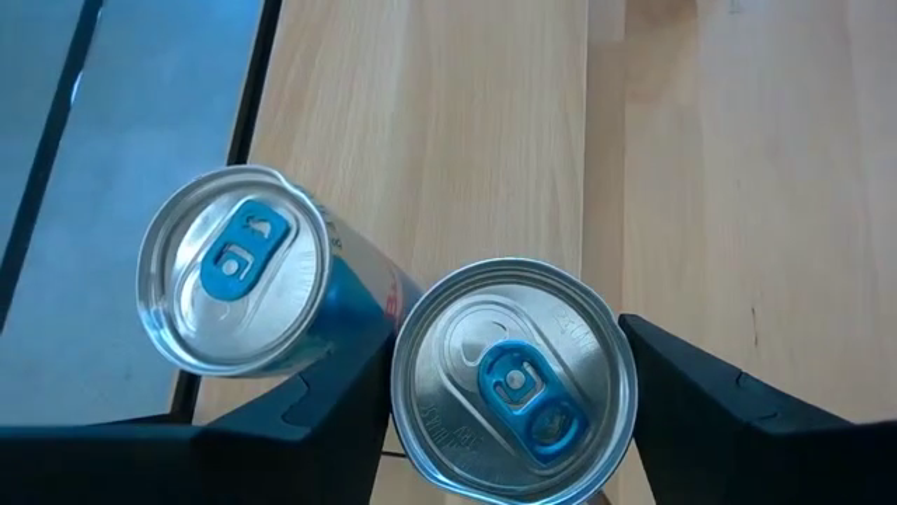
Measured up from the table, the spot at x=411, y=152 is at 45mm.
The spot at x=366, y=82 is 45mm above the table.
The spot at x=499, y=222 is 44mm above the table.
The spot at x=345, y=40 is 45mm above the table.
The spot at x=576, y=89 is 44mm above the table.
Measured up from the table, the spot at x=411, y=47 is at 45mm.
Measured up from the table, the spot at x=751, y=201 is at 0mm.
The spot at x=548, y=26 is 45mm above the table.
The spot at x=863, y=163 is 0mm above the table.
